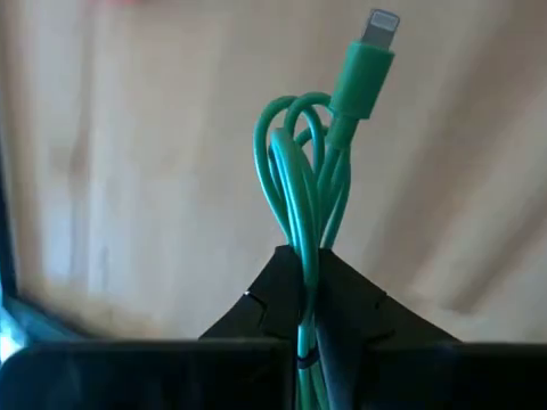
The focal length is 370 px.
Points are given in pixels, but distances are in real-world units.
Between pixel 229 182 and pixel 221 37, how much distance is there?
0.314 ft

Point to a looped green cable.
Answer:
(308, 171)

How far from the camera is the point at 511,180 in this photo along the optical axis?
0.669 feet

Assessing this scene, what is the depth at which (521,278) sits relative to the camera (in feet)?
0.742

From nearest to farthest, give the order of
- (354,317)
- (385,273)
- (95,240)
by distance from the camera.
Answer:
(354,317) → (385,273) → (95,240)

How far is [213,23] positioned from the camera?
0.219m

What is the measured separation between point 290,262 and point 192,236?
216 mm

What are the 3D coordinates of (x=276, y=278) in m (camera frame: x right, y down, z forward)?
(0.001, 0.017, 0.084)

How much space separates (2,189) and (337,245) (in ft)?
1.053

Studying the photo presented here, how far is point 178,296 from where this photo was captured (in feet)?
1.111

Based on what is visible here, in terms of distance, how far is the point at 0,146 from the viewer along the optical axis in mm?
326

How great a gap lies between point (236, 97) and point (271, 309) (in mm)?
189

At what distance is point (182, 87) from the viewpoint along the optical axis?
0.800ft

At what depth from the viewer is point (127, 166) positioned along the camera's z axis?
0.289 metres

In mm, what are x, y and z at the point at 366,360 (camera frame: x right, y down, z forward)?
(15, 24, 58)

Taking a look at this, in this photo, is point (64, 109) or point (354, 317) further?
point (64, 109)

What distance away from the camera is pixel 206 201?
27.9cm
